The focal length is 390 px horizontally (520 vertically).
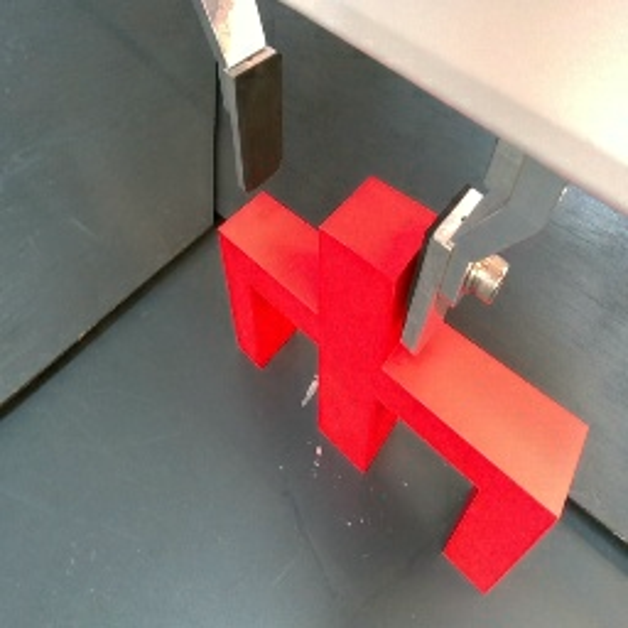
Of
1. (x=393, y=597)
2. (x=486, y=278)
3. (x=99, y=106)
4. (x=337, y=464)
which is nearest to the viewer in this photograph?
(x=486, y=278)

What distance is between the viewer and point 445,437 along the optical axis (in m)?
0.133

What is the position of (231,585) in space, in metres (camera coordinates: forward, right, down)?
(0.166, -0.033, 0.088)

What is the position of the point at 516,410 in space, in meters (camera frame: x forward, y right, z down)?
(0.130, 0.072, 0.024)

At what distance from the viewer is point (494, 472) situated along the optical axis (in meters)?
0.123

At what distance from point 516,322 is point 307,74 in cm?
16.7

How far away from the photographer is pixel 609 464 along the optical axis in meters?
0.167

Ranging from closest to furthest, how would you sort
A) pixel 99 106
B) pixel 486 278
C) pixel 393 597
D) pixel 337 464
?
pixel 486 278 → pixel 393 597 → pixel 337 464 → pixel 99 106

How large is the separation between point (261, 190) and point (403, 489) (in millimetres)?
168

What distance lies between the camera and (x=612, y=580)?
0.166 m

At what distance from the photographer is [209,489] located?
0.616ft

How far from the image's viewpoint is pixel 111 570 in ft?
0.554

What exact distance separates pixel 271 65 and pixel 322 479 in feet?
0.467

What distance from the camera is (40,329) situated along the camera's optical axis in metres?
0.214

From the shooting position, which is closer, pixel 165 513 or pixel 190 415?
pixel 165 513

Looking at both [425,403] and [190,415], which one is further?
[190,415]

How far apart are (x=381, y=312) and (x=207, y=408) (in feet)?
0.399

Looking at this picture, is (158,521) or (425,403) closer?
(425,403)

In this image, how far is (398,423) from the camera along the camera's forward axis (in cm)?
20.5

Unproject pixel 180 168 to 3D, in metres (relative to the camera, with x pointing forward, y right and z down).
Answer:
(0.266, -0.088, -0.077)

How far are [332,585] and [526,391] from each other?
0.327ft

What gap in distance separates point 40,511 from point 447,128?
0.252 m

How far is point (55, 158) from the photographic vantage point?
223 millimetres
